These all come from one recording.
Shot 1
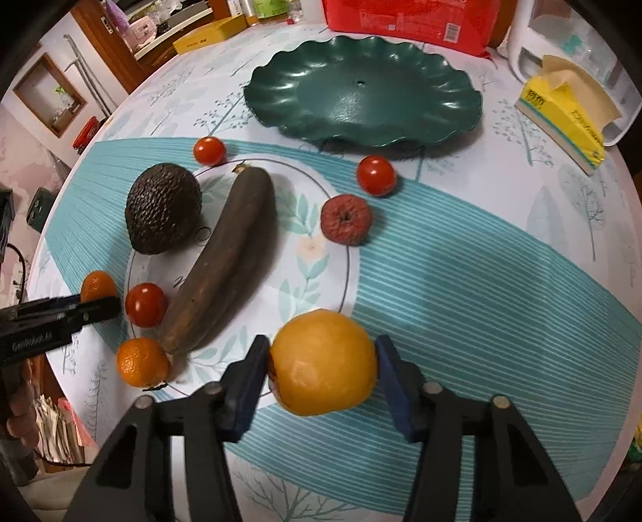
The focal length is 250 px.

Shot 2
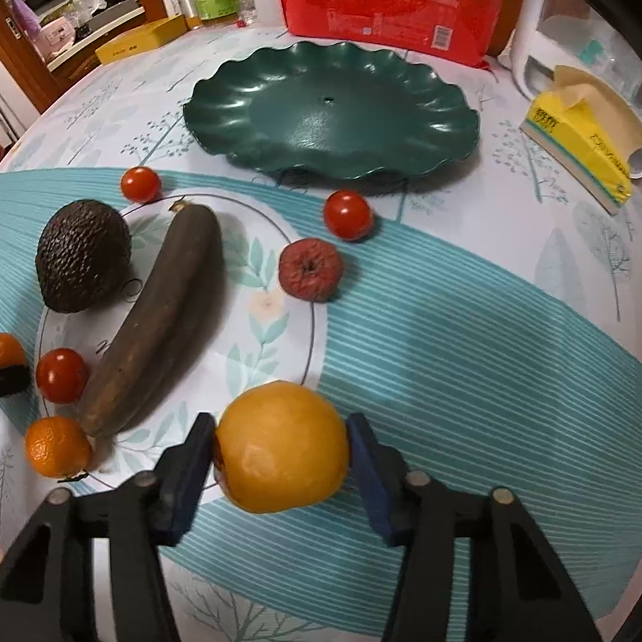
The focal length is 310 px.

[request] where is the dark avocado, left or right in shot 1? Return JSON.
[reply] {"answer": "left"}
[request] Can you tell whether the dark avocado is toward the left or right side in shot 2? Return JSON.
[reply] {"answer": "left"}
